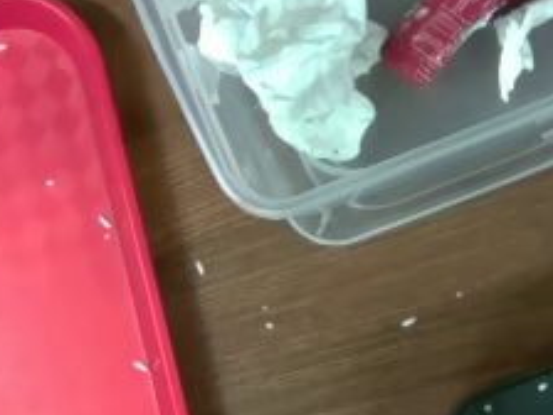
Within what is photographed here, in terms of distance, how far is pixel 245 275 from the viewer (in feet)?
1.109

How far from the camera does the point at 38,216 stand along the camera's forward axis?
354 mm

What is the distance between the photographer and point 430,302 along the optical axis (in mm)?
325

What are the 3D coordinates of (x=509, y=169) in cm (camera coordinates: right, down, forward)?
(9.4, -1.5, 32.7)

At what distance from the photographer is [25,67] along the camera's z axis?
1.193ft

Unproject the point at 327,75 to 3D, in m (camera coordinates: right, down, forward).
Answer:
(0.019, -0.048, 0.301)

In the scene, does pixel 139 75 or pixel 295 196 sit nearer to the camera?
pixel 295 196

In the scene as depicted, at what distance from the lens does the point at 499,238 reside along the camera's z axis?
1.066ft

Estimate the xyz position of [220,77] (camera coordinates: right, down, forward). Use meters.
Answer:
(-0.022, -0.051, 0.324)

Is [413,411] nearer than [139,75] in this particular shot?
Yes

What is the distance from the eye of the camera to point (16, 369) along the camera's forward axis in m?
0.346

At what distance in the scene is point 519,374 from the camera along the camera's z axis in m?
0.314

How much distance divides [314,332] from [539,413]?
0.311 ft

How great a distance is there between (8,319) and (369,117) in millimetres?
179

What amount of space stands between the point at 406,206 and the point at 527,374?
82 mm

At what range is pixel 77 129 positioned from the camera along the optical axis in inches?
14.05

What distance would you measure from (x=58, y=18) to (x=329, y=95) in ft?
0.428

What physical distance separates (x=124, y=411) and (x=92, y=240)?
75mm

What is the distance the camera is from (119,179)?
0.343 metres

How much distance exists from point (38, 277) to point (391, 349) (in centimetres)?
15.6
